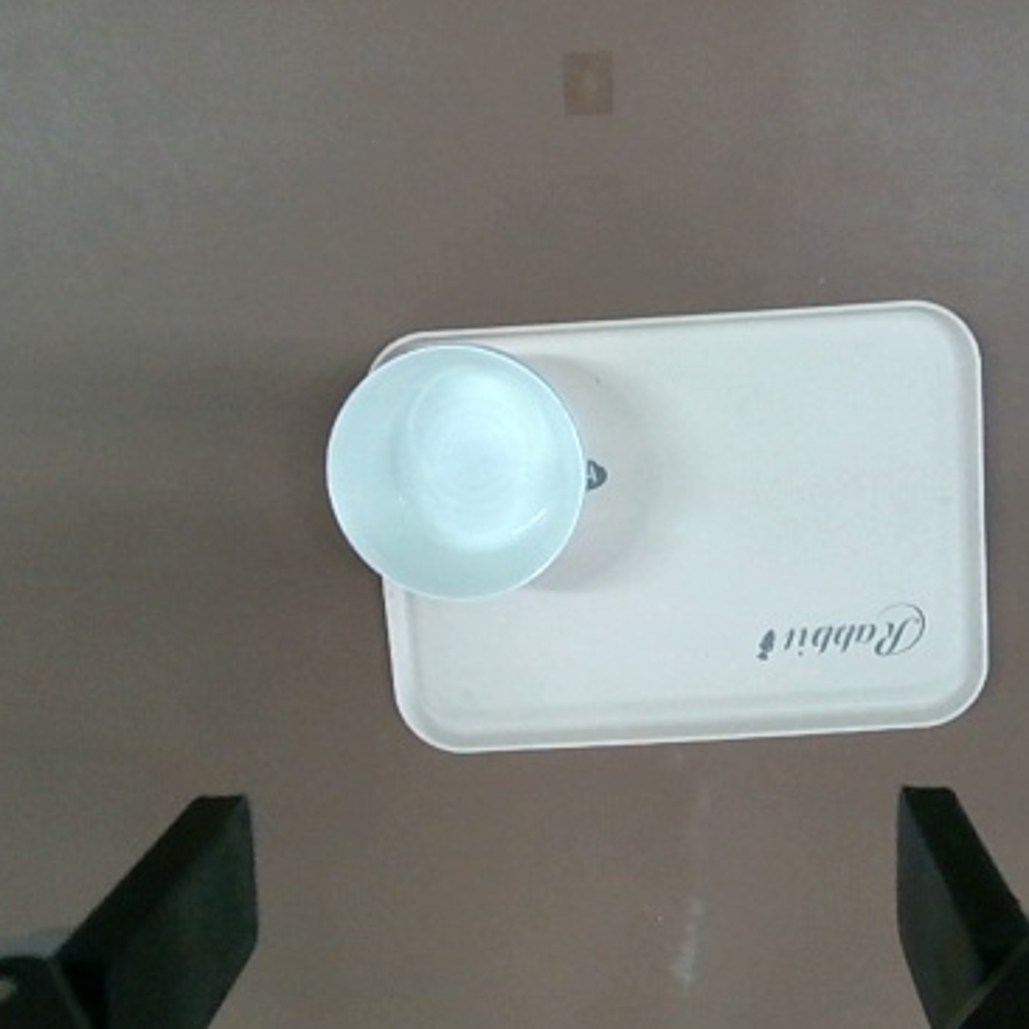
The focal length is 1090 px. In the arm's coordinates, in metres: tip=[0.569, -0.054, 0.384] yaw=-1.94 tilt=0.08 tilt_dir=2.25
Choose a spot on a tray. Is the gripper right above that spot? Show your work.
Tray: pixel (808, 445)
Spot straight below the gripper: (658, 405)
Error right in the image ≈ 0.075 m
Error up in the image ≈ -0.022 m
Image right, in the arm's axes = (cos(yaw), sin(yaw)) = (cos(-1.94), sin(-1.94)) = (-0.361, -0.933)
Image up, in the arm's axes = (-sin(yaw), cos(yaw)) = (0.933, -0.361)
Move = error right × image right + error up × image up = 0.075 × (-0.361, -0.933) + (-0.022) × (0.933, -0.361) = (-0.048, -0.062) m
Target = tip + move = (0.569, -0.054) + (-0.048, -0.062) = (0.521, -0.116) m
Distance to move = √((-0.048)² + (-0.062)²) = 0.078 m
Lined up (within 0.02 m)? 0.078 ≥ 0.02, so no
